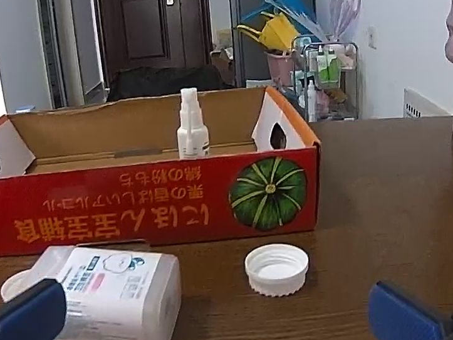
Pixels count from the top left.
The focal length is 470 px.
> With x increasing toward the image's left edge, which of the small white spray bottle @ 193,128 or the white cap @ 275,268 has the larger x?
the small white spray bottle
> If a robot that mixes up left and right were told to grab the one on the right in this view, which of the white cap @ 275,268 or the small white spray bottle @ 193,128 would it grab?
the small white spray bottle
